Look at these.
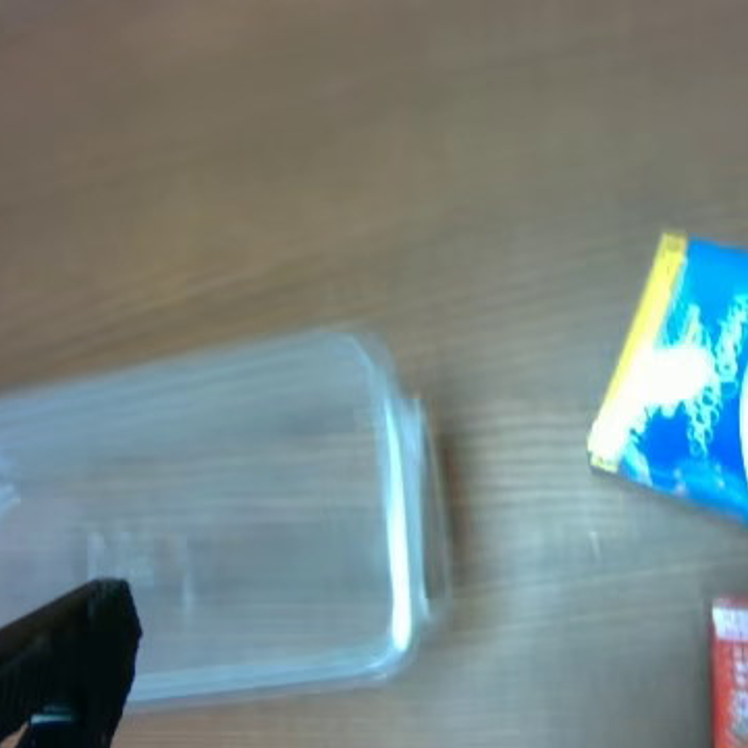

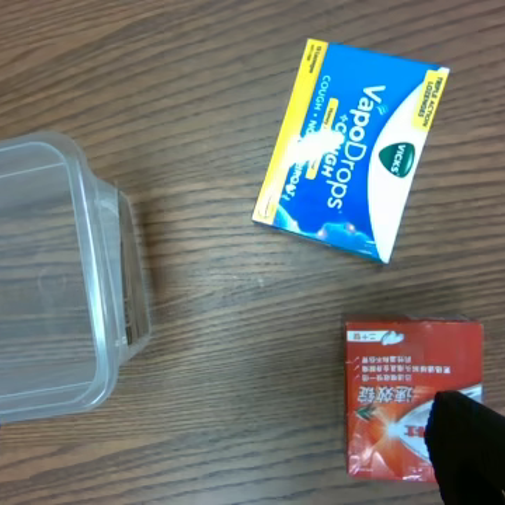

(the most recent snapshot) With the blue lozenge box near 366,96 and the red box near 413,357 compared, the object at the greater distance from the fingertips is the blue lozenge box.
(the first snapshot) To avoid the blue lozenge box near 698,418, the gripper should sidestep left.
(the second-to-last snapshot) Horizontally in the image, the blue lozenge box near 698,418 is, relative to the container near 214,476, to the right.
